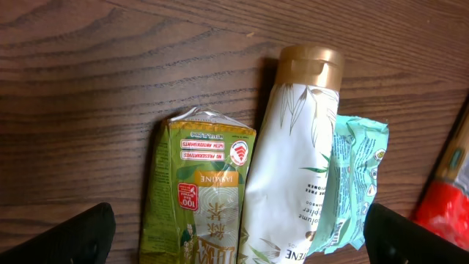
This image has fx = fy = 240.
(1) Are the gripper fingertips closer than 2.3 cm to the green packet @ (204,144)?
Solution: no
